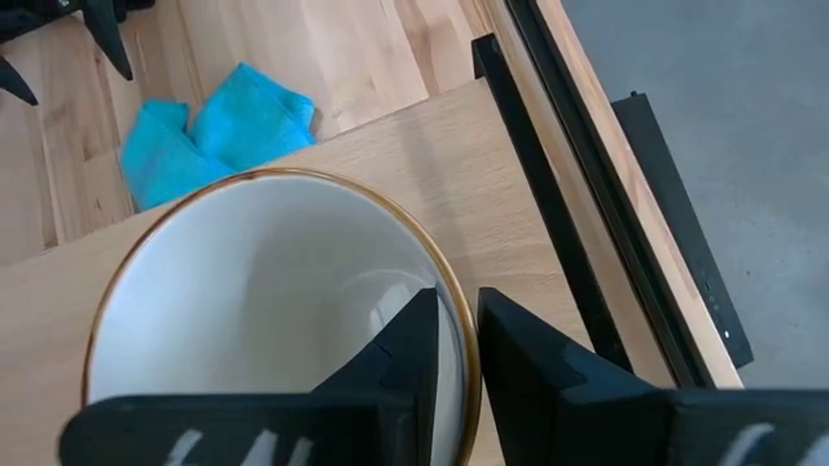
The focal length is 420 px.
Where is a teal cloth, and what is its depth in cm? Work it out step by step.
Pixel: (251, 123)
Edge pixels: (122, 165), (301, 95)
Apparent size = sqrt((301 - 122)^2 + (165 - 95)^2) = 192 px
True size ≈ 18.8 cm
Depth = focal length * true size / apparent size = 420 * 18.8 / 192 = 41.1 cm
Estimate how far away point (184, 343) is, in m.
0.118
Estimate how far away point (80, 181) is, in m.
0.422
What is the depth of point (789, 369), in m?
1.036
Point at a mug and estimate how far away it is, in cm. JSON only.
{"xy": [272, 272], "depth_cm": 12.9}
